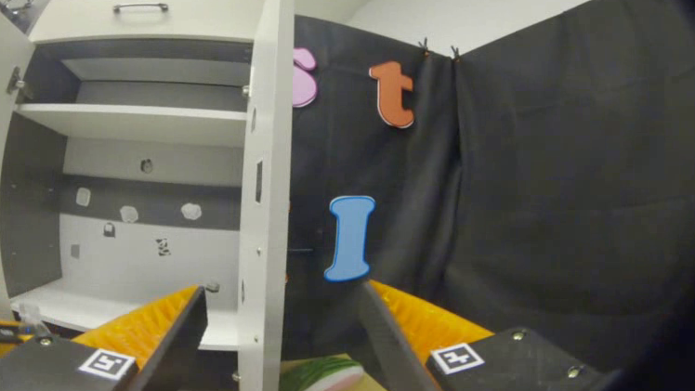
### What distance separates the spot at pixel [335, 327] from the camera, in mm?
848 millimeters.

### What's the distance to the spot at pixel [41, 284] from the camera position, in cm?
35.9 centimeters.

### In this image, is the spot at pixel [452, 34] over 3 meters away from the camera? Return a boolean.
False

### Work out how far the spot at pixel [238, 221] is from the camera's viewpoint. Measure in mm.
664 millimeters.

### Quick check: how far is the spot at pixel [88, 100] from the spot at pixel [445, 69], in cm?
122.5 centimeters.

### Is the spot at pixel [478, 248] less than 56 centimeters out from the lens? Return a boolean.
False

